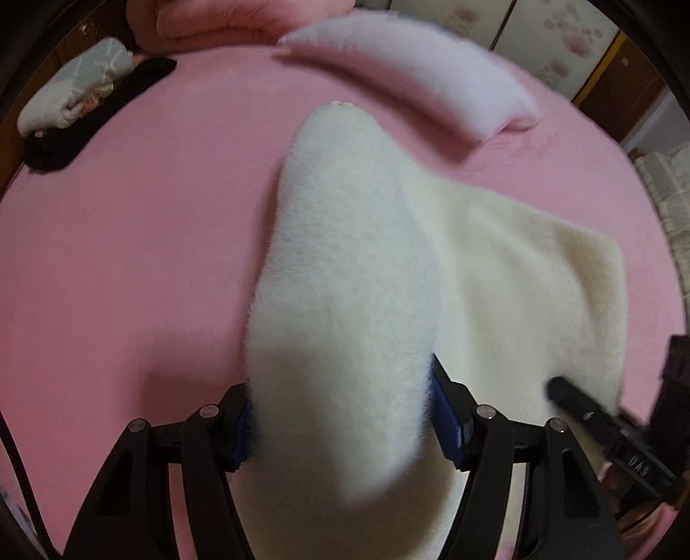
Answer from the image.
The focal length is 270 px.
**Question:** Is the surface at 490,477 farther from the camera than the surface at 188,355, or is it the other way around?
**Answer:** the surface at 188,355

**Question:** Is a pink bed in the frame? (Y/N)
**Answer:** Y

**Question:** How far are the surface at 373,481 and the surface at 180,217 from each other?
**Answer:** ~204 millimetres

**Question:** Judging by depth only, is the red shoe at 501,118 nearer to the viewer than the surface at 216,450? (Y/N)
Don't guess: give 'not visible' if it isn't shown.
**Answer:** not visible

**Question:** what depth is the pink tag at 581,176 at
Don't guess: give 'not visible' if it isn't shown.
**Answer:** not visible

